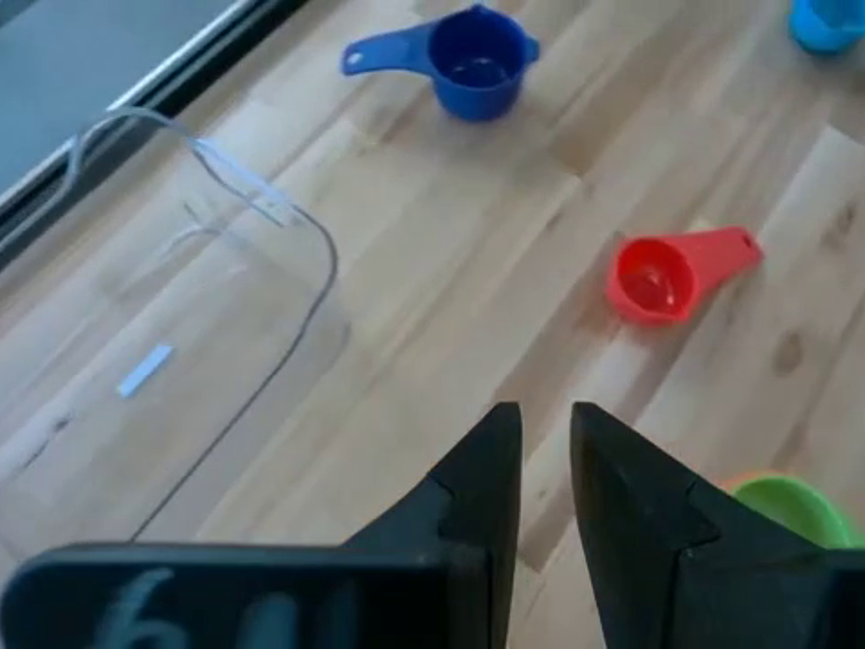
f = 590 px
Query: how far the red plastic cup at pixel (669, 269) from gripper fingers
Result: Around 12.9 in
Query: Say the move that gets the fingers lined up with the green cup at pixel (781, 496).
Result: 6.0 in to the right, then 6.0 in down
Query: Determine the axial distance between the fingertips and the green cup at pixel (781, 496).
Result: Around 7.4 in
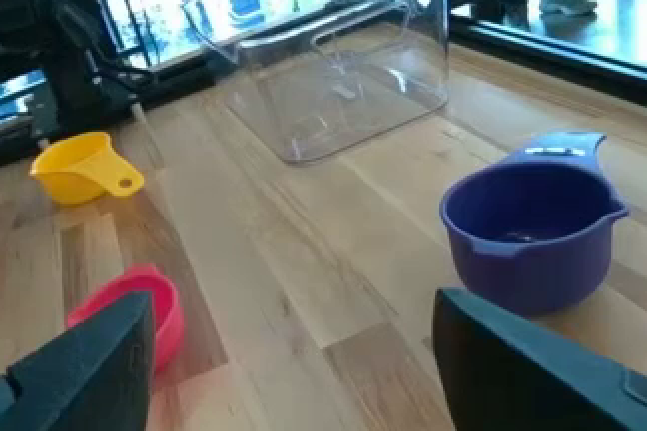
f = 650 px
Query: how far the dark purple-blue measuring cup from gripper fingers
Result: Around 10.4 in
